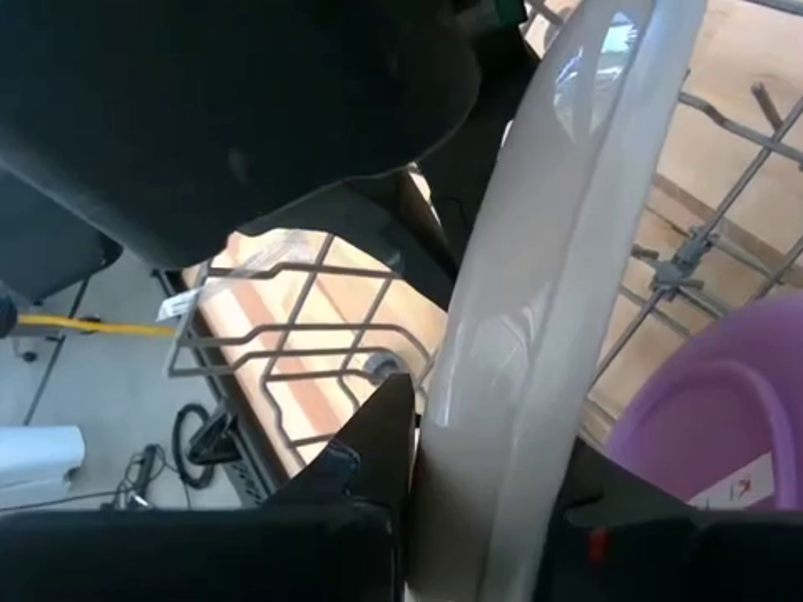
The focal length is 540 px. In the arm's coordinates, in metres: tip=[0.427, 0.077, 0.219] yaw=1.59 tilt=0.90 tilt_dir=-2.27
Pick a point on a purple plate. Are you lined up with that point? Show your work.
Purple plate: pixel (765, 402)
Spot straight below the gripper: (655, 403)
Error right in the picture: about 0.038 m
Error up in the picture: about -0.001 m
Picture right, in the arm's axes = (cos(yaw), sin(yaw)) = (cos(1.59), sin(1.59)) = (-0.019, 1.000)
Picture up, in the arm's axes = (-sin(yaw), cos(yaw)) = (-1.000, -0.019)
Move = error right * picture right + error up * picture up = 0.038 * (-0.019, 1.000) + (-0.001) * (-1.000, -0.019) = (0.000, 0.038) m
New position = tip + move = (0.427, 0.077) + (0.000, 0.038) = (0.427, 0.115) m
Distance to move = sqrt(0.000^2 + 0.038^2) = 0.038 m
Lined up (within 0.02 m)? 0.038 >= 0.02, so no
